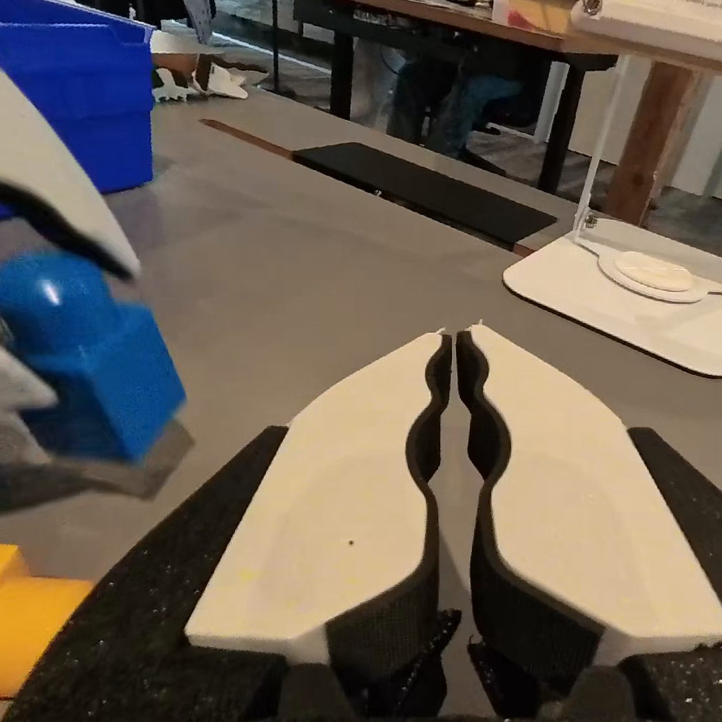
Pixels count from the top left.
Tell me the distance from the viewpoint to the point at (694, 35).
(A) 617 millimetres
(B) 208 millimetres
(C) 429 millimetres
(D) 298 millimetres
(D) 298 millimetres
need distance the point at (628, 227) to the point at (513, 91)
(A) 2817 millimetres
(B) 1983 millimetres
(B) 1983 millimetres
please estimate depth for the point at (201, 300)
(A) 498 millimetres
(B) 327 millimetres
(B) 327 millimetres
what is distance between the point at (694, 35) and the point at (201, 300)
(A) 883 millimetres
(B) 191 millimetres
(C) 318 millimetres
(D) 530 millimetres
(C) 318 millimetres
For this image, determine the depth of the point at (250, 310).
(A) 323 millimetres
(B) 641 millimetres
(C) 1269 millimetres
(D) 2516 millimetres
(A) 323 millimetres
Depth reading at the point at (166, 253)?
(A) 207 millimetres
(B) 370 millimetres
(B) 370 millimetres
